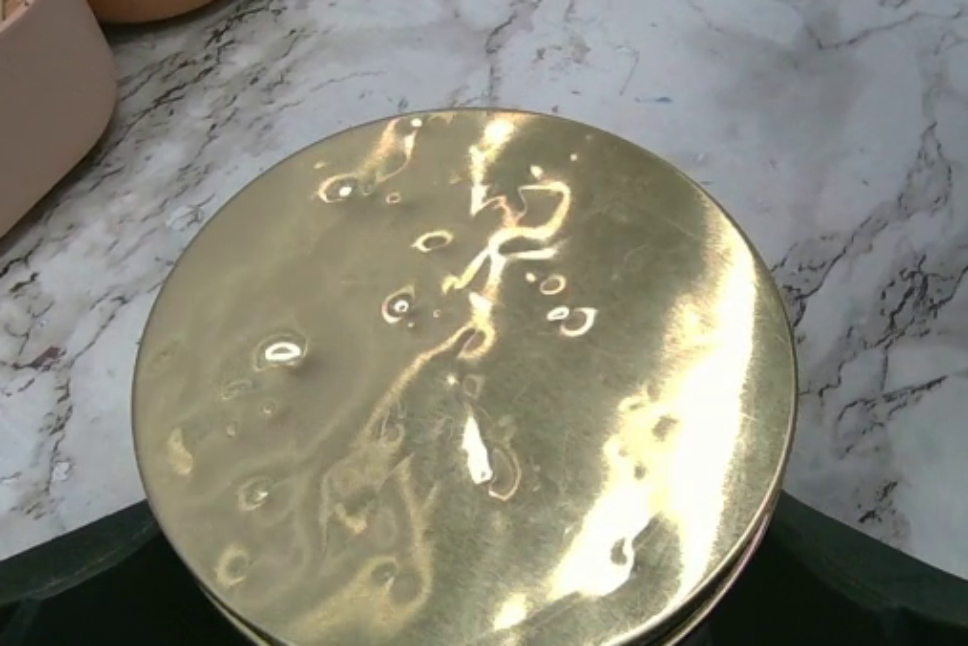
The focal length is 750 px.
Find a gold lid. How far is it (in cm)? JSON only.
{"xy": [464, 394], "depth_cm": 8.8}
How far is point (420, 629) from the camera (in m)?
0.08
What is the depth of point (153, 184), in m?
0.19
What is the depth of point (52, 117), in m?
0.17
